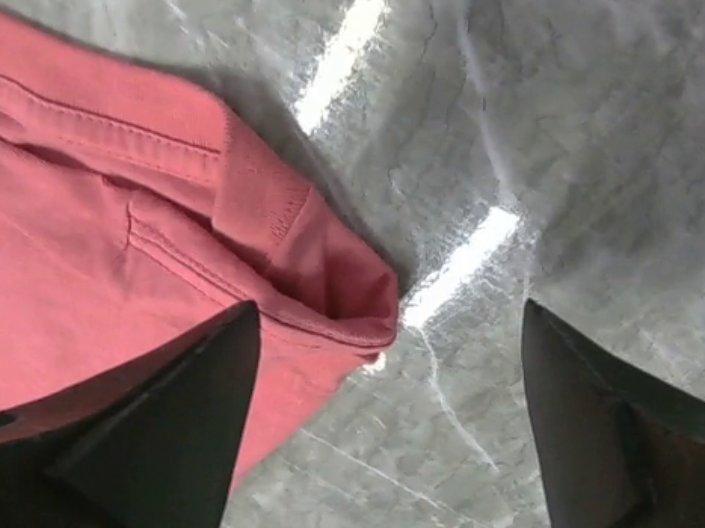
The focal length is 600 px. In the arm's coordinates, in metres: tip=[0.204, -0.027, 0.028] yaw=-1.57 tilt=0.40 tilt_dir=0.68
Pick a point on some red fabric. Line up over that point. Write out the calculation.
Red fabric: pixel (92, 216)
Spot straight below the gripper: (403, 284)
Error right in the picture ≈ -0.095 m
Error up in the picture ≈ 0.009 m
Picture right, in the arm's axes = (cos(yaw), sin(yaw)) = (cos(-1.57), sin(-1.57)) = (0.001, -1.000)
Picture up, in the arm's axes = (-sin(yaw), cos(yaw)) = (1.000, 0.001)
Move = error right × picture right + error up × picture up = -0.095 × (0.001, -1.000) + 0.009 × (1.000, 0.001) = (0.009, 0.095) m
Goal = tip + move = (0.204, -0.027) + (0.009, 0.095) = (0.213, 0.068) m
Distance to move = √(0.009² + 0.095²) = 0.095 m
Already lined up (within 0.02 m)? 0.095 ≥ 0.02, so no
